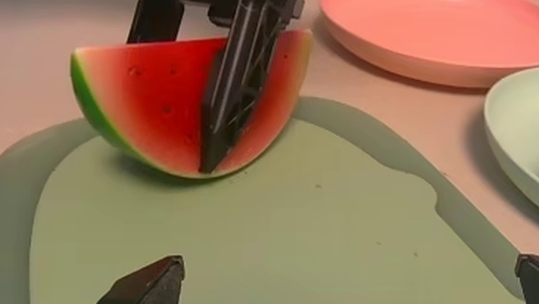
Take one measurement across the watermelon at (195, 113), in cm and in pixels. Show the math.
Actual size ≈ 5.8 cm
Edges: (190, 42), (200, 176)
Size in the image = √((200 − 190)² + (176 − 42)²) = 134 px
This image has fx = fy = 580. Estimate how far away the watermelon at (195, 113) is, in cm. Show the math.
Distance = focal length × actual size ÷ size in the image = 580 × 5.8 ÷ 134 = 25.1 cm
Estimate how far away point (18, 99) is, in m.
0.316
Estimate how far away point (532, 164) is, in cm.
30.8
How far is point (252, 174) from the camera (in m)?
0.277
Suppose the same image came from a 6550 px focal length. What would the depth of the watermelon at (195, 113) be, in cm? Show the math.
Distance = focal length × actual size ÷ size in the image = 6550 × 5.8 ÷ 134 = 283.5 cm
